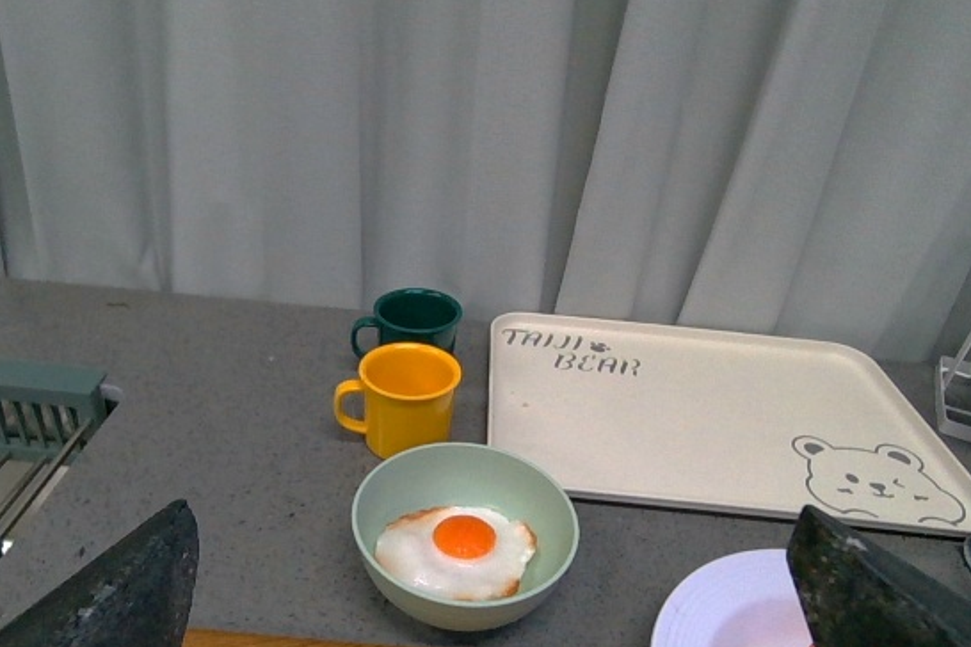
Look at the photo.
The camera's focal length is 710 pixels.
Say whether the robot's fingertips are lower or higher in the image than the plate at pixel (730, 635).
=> Higher
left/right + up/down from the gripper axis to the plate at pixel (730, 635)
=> Right by 16.7 centimetres, down by 25.4 centimetres
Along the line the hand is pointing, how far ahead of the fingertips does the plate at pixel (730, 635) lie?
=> Approx. 20.3 centimetres
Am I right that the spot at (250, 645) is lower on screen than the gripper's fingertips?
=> Yes
